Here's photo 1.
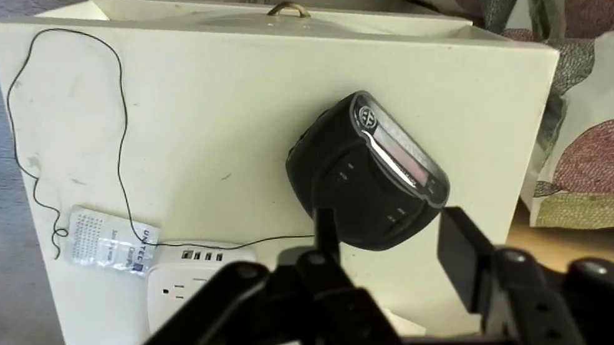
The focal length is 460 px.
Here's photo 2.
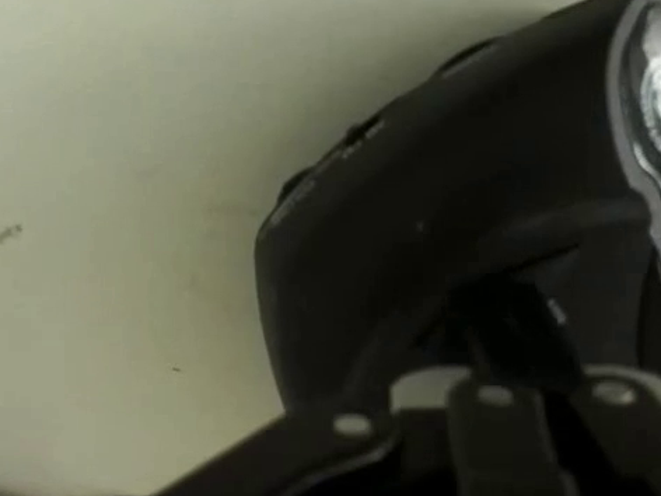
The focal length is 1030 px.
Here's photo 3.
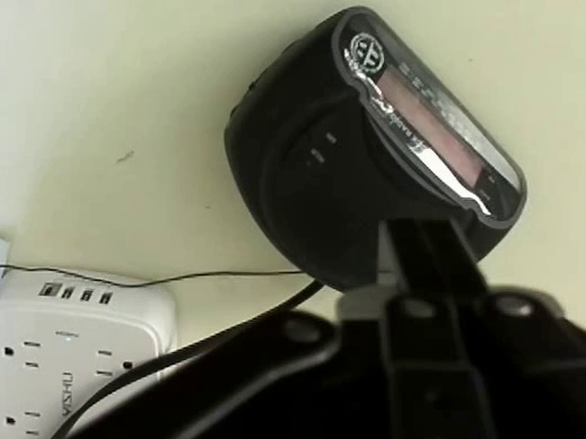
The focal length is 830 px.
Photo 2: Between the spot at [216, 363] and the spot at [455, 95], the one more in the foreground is the spot at [455, 95].
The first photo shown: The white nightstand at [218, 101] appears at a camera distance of 38.3cm.
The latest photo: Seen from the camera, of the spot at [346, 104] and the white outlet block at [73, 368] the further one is the white outlet block at [73, 368].
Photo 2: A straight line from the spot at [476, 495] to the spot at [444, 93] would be 9.5cm long.
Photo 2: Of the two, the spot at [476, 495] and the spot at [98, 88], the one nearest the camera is the spot at [476, 495].
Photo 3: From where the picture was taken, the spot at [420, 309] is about 12.8cm away.
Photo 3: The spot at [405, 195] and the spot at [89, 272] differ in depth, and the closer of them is the spot at [405, 195].
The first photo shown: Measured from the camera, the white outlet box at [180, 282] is 41.0cm away.
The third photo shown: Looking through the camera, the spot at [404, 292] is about 13.5cm away.
